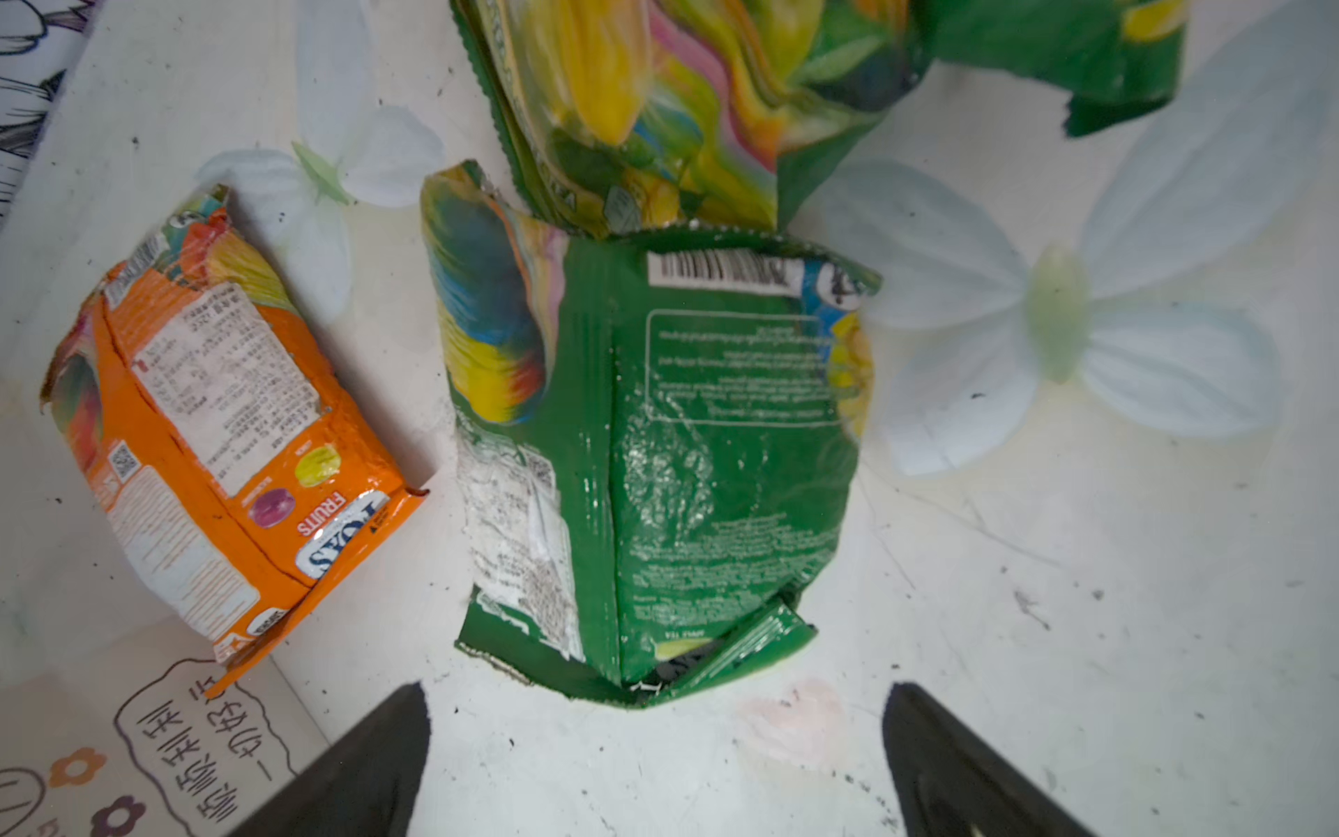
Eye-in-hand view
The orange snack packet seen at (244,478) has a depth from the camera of 171 mm.
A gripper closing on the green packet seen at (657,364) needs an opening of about 105 mm.
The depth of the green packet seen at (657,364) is 90 mm.
